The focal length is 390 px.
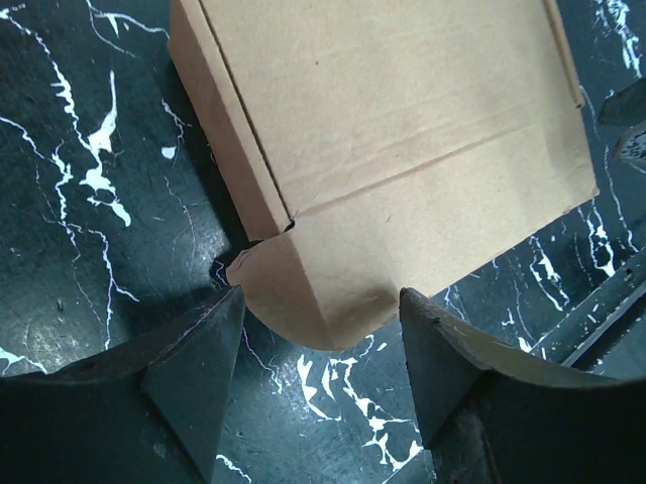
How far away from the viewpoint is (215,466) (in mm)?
172

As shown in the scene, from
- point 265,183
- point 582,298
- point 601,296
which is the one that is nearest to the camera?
point 265,183

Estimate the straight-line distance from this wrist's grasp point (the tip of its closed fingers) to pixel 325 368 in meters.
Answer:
0.063

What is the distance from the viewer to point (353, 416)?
201 mm

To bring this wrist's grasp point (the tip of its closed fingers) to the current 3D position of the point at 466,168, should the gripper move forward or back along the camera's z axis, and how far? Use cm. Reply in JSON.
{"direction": "forward", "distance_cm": 2.1}

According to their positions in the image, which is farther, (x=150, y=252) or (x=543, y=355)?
(x=543, y=355)

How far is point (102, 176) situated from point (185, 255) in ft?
0.151

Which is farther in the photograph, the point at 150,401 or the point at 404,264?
the point at 404,264

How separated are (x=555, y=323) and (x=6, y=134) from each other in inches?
12.49

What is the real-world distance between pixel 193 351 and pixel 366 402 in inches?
5.19

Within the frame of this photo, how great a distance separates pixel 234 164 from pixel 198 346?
0.245ft

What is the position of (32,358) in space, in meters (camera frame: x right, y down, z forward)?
(-0.111, 0.043, 0.147)

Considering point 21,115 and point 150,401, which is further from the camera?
point 21,115

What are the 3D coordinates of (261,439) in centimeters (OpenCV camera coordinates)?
(-2.9, 9.0, 18.1)

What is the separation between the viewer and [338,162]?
14.6 cm

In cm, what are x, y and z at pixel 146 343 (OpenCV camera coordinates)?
(-4.1, 2.3, 9.1)

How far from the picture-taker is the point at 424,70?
164 millimetres

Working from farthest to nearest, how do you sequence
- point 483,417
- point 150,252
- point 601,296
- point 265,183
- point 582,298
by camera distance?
point 601,296 > point 582,298 > point 150,252 > point 265,183 > point 483,417

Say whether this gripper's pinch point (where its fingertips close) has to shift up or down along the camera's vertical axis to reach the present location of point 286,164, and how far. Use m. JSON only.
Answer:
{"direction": "up", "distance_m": 0.048}

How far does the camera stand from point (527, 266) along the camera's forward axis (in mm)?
258

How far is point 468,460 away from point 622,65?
1.213 feet

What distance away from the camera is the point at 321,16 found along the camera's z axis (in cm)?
14.7

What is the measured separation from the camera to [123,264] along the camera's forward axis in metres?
0.162

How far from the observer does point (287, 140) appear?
139 millimetres

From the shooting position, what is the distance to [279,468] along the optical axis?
0.184m

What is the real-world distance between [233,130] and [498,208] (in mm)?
121

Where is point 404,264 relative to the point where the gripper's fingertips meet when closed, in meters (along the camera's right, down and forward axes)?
(0.033, -0.012, 0.006)
